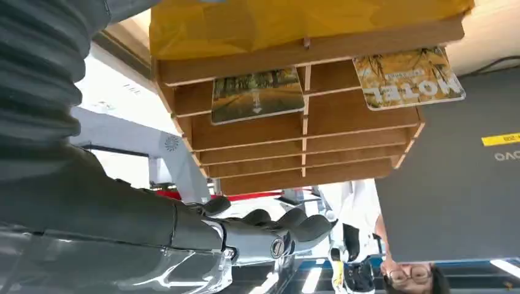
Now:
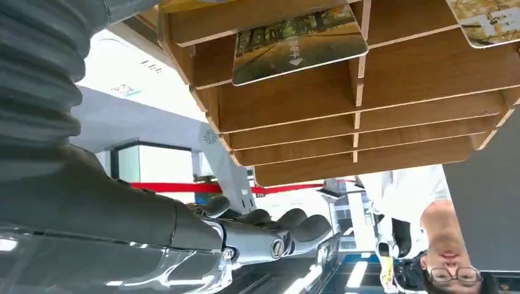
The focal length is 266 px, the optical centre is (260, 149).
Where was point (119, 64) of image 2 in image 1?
[102, 85]
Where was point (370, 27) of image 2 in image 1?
[311, 83]
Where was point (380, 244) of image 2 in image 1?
[332, 250]
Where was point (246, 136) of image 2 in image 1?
[214, 153]
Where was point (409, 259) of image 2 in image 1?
[358, 263]
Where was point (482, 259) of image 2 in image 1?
[399, 254]
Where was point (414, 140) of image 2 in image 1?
[348, 160]
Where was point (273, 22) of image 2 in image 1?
[242, 74]
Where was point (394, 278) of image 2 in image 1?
[344, 281]
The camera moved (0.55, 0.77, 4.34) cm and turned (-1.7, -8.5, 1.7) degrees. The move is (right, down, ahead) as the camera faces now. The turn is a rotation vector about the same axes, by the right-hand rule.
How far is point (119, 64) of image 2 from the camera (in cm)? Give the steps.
In image 1: (102, 85)
Lens distortion: small
With the camera's turn undone = (102, 85) rotated by (1.7, 8.5, -1.7) degrees = (149, 85)
Shift in x = 149 - 119 = 30 px
Pixels from centre = 149 - 260 = -111 px
Depth = (focal length · move right - pixels from centre · move ahead) / shift = (266 · 0.55 - (-111) · 4.34) / 30 = (146.3 - (-481.74)) / 30 = 628.04 / 30 = 20.9 cm
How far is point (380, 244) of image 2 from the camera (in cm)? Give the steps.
In image 1: (332, 250)
Lens distortion: small
With the camera's turn undone = (332, 250) rotated by (1.7, 8.5, -1.7) degrees = (378, 243)
Shift in x = 378 - 380 = -2 px, too small to triangulate
Estimated depth ≈ 175.9 cm
